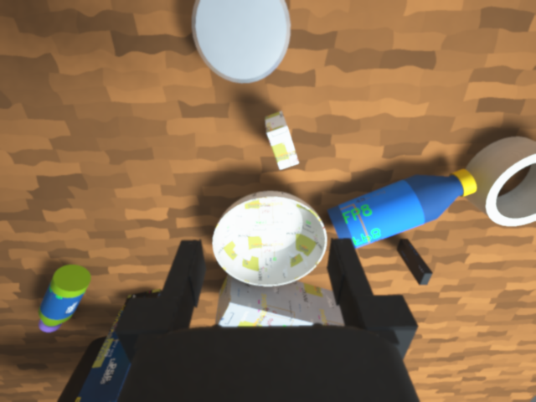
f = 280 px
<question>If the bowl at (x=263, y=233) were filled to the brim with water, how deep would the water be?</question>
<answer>Approximately 4 centimeters</answer>
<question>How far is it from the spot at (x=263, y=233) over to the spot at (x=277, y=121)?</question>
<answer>Approximately 16 centimeters</answer>
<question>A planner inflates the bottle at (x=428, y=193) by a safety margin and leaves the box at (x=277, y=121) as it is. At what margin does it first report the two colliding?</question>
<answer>Approximately 9 centimeters</answer>
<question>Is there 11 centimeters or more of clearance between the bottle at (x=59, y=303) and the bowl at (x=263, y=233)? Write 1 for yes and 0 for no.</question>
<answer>1</answer>
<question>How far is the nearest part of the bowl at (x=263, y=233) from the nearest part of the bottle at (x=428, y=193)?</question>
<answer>Approximately 1 centimeter</answer>
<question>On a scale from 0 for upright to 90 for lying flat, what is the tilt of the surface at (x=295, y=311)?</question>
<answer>Approximately 0°</answer>
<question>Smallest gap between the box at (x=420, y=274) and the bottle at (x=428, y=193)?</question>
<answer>Approximately 5 centimeters</answer>
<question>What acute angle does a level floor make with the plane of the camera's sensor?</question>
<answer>Approximately 31°</answer>
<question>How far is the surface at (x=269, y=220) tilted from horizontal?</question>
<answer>Approximately 0°</answer>
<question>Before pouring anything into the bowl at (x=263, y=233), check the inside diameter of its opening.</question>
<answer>Approximately 14 centimeters</answer>
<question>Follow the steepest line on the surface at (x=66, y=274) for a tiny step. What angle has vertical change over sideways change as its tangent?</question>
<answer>Approximately 90°</answer>
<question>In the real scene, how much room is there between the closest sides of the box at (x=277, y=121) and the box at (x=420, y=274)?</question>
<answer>Approximately 22 centimeters</answer>
